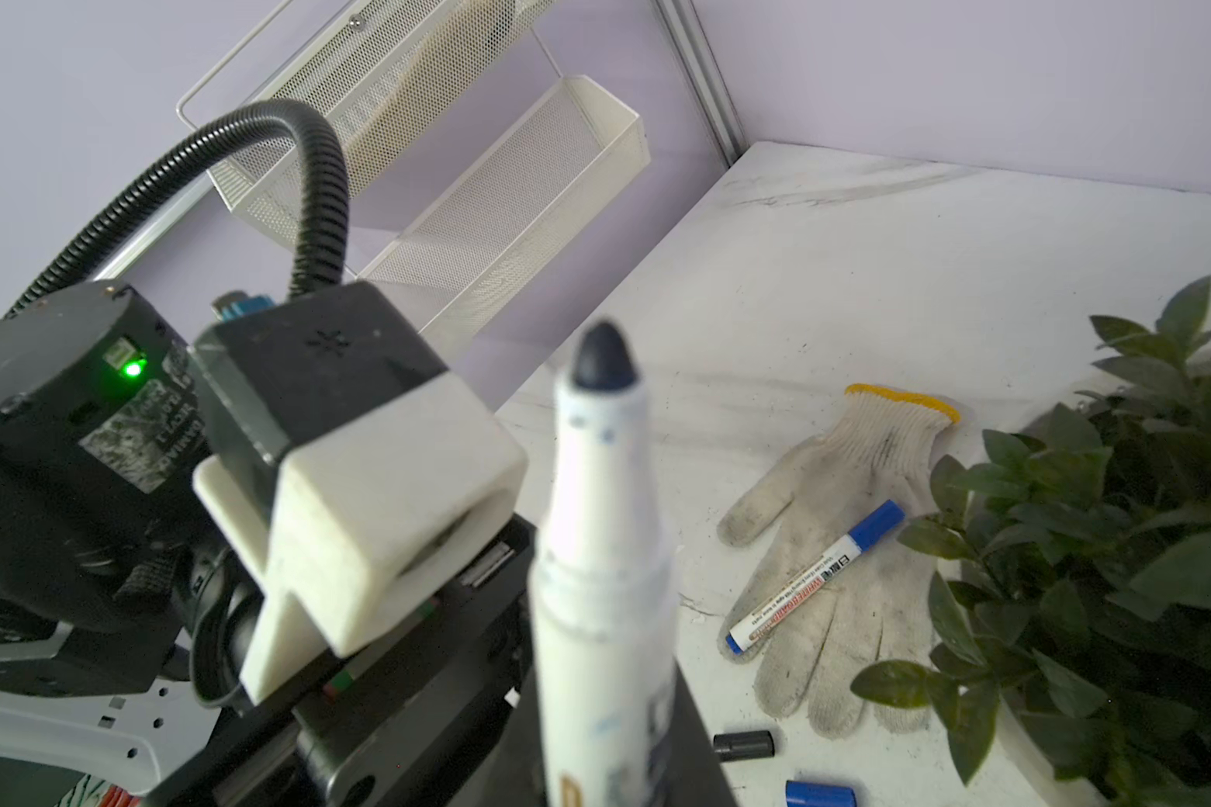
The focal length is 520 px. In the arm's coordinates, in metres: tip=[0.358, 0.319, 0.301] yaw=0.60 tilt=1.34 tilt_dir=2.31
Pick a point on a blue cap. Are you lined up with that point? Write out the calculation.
Blue cap: at (807, 798)
Spot straight below the gripper: (593, 673)
Offset right in the picture ≈ -0.030 m, after correcting for the viewing angle (in raw pixels, the point is right of the landing spot)
Offset up in the picture ≈ 0.028 m, after correcting for the viewing angle (in raw pixels, the point is below the landing spot)
Picture right, in the arm's axes = (cos(yaw), sin(yaw)) = (cos(0.60), sin(0.60)) = (0.825, 0.565)
Picture up, in the arm's axes = (-sin(yaw), cos(yaw)) = (-0.565, 0.825)
Move = offset right * picture right + offset up * picture up = -0.030 * (0.825, 0.565) + 0.028 * (-0.565, 0.825) = (-0.041, 0.006) m
New position = tip + move = (0.358, 0.319) + (-0.041, 0.006) = (0.317, 0.325) m
Length of the move = sqrt((-0.041)^2 + 0.006^2) = 0.041 m
Lined up (within 0.02 m)? 0.041 >= 0.02, so no
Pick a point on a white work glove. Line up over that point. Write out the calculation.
White work glove: at (864, 620)
Spot straight below the gripper: (593, 673)
Offset right in the picture ≈ 0.028 m
Offset up in the picture ≈ 0.105 m
Picture right, in the arm's axes = (cos(yaw), sin(yaw)) = (cos(0.60), sin(0.60)) = (0.825, 0.565)
Picture up, in the arm's axes = (-sin(yaw), cos(yaw)) = (-0.565, 0.825)
Move = offset right * picture right + offset up * picture up = 0.028 * (0.825, 0.565) + 0.105 * (-0.565, 0.825) = (-0.036, 0.102) m
New position = tip + move = (0.358, 0.319) + (-0.036, 0.102) = (0.322, 0.421) m
Length of the move = sqrt((-0.036)^2 + 0.102^2) = 0.108 m
Lined up before moving (within 0.02 m)? 0.108 >= 0.02, so no
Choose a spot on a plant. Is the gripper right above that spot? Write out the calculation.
Plant: at (1148, 533)
Spot straight below the gripper: (593, 673)
Offset right in the picture ≈ 0.114 m
Offset up in the picture ≈ 0.037 m
Picture right, in the arm's axes = (cos(yaw), sin(yaw)) = (cos(0.60), sin(0.60)) = (0.825, 0.565)
Picture up, in the arm's axes = (-sin(yaw), cos(yaw)) = (-0.565, 0.825)
Move = offset right * picture right + offset up * picture up = 0.114 * (0.825, 0.565) + 0.037 * (-0.565, 0.825) = (0.073, 0.095) m
New position = tip + move = (0.358, 0.319) + (0.073, 0.095) = (0.431, 0.414) m
Length of the move = sqrt(0.073^2 + 0.095^2) = 0.120 m
Lined up (within 0.02 m)? 0.120 >= 0.02, so no
